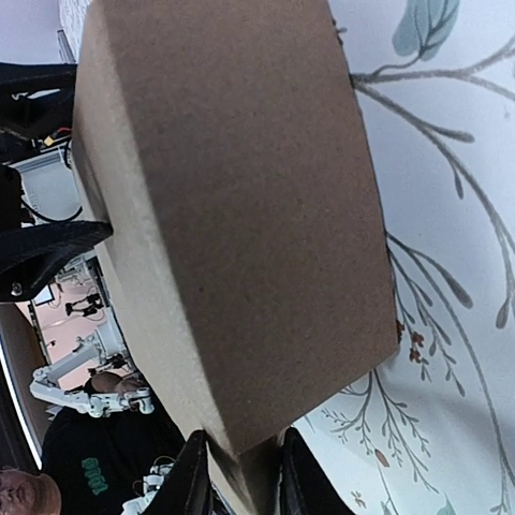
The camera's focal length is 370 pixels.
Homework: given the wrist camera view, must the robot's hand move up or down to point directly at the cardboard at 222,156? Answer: up
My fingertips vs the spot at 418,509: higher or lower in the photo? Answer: higher
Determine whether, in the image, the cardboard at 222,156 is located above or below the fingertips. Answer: above
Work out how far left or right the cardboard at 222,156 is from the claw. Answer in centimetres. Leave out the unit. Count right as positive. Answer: -0.4
